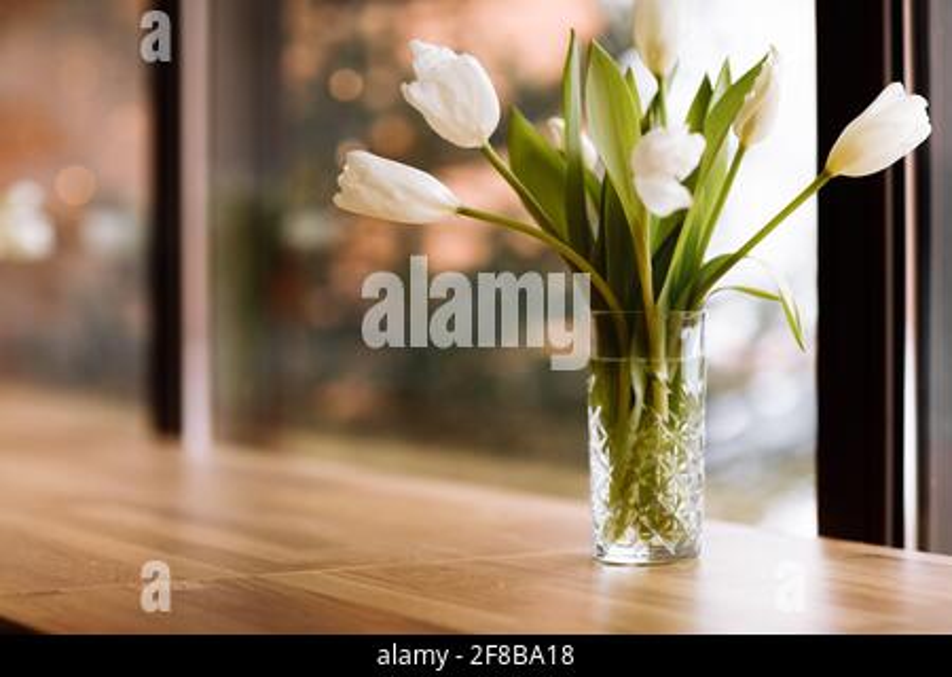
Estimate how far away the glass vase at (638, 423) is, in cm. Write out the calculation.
Edges: (668, 320), (668, 561)
Physical size ≈ 19.8 cm
Size in the image = 561 − 320 = 241 px
Focal length ≈ 1370 px
Depth = focal length × physical size / size in the image = 1370 × 19.8 / 241 = 112.6 cm
